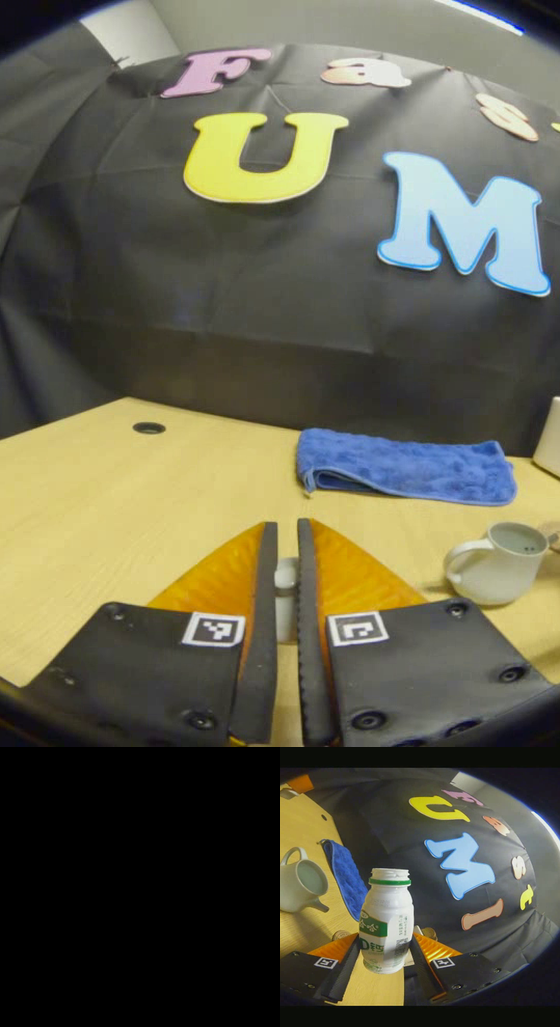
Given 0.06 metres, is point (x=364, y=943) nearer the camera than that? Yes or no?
no

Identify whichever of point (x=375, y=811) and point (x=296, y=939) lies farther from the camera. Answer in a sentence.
That's point (x=375, y=811).

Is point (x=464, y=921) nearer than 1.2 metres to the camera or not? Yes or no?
yes

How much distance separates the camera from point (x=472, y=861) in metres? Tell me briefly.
Maybe 0.632 metres.

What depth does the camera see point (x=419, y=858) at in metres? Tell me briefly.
0.606 metres or so.

